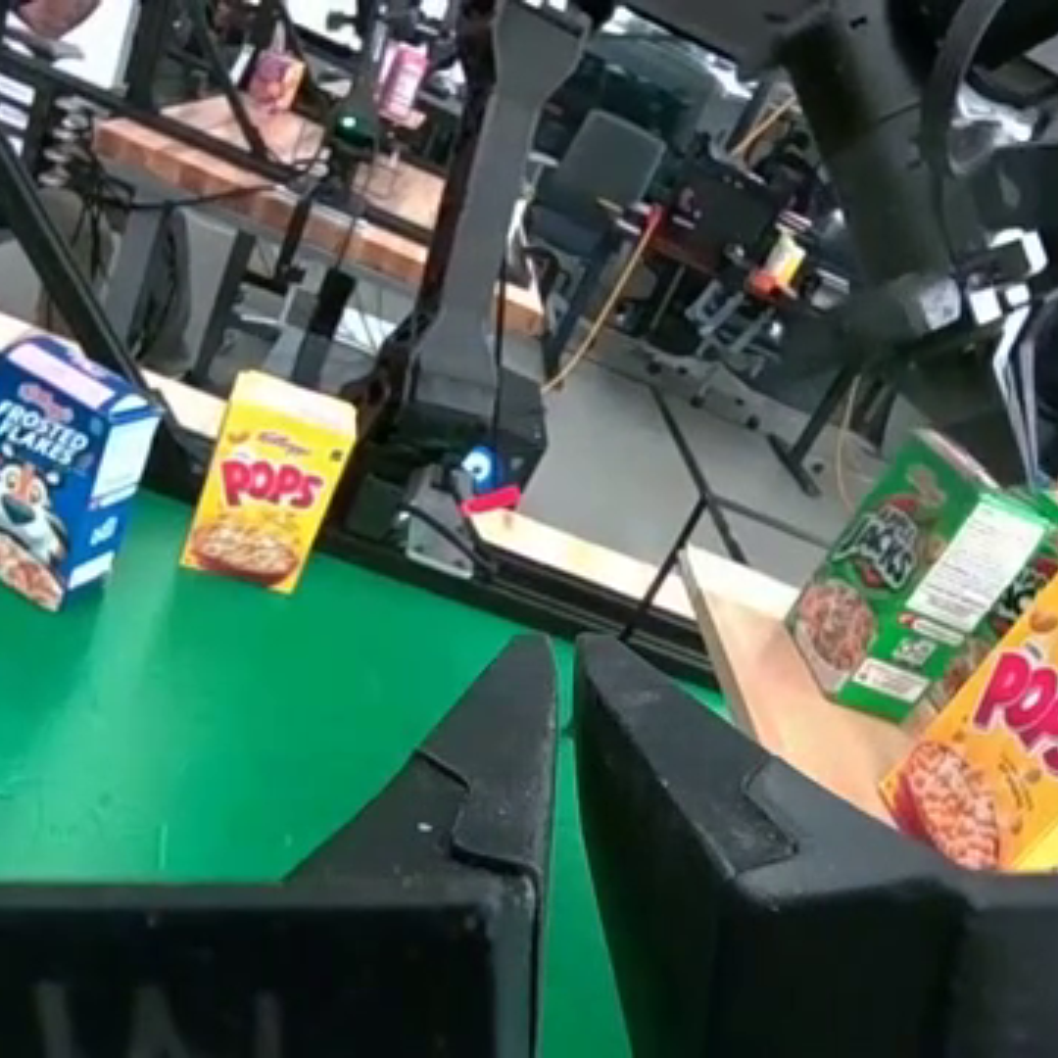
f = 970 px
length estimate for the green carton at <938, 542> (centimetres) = 12.4
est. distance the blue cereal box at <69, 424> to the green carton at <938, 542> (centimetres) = 40.5
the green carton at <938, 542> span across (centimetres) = 7.3
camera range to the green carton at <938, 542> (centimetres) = 41.1
